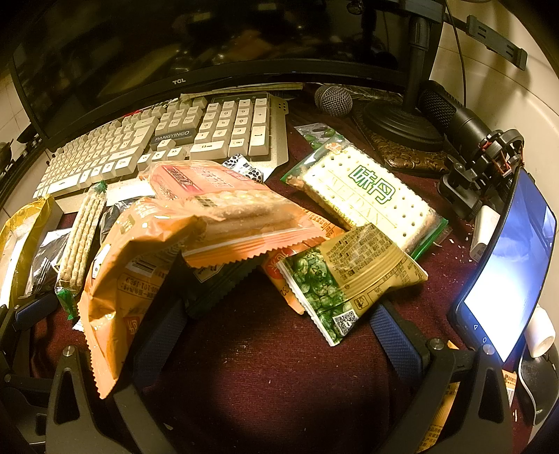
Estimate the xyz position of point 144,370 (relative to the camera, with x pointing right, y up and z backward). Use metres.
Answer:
(-0.054, -0.054, -0.061)

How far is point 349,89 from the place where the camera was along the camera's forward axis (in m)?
0.26

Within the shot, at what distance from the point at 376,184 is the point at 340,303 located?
3.06 inches

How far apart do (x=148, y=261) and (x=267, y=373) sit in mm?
78

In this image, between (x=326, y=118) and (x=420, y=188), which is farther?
(x=326, y=118)

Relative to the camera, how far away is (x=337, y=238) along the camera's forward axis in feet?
0.32

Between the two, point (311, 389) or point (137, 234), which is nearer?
point (137, 234)

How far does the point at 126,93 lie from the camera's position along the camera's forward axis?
206mm

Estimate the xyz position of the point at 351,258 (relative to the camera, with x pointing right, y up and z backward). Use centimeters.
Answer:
(3.3, -1.1, -9.3)

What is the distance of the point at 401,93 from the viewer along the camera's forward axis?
0.790 feet

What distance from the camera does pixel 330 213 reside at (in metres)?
0.14

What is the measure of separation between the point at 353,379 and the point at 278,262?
2.91 inches

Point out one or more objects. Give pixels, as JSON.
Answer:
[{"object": "phone", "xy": [507, 265]}]

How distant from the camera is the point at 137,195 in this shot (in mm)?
180

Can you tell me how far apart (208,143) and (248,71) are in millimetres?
137

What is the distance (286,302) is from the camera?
0.12m

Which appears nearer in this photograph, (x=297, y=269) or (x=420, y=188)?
(x=297, y=269)

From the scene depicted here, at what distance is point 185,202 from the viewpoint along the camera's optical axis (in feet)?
0.28
